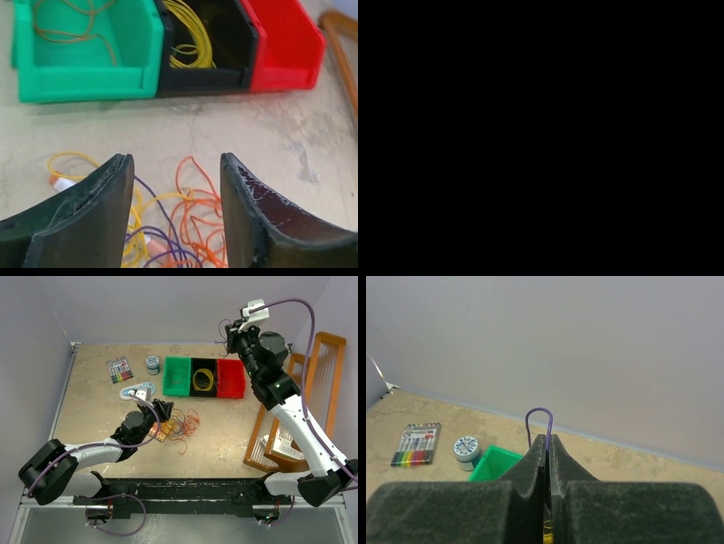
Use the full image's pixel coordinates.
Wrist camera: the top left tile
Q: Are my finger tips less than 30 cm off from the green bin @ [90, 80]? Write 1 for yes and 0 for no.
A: 1
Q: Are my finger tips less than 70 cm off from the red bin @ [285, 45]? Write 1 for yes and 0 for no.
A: 1
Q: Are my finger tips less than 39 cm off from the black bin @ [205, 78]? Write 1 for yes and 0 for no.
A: 1
